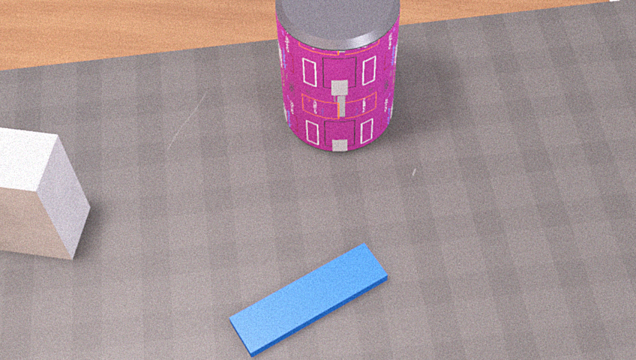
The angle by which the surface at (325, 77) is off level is 90°.
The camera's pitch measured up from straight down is 33°.
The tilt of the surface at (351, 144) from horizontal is 90°.
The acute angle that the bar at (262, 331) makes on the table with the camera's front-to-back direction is 61°.
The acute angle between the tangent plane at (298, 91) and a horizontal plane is 90°.
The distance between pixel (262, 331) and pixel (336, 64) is 162 mm.
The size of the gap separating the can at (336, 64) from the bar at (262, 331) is 72 mm.
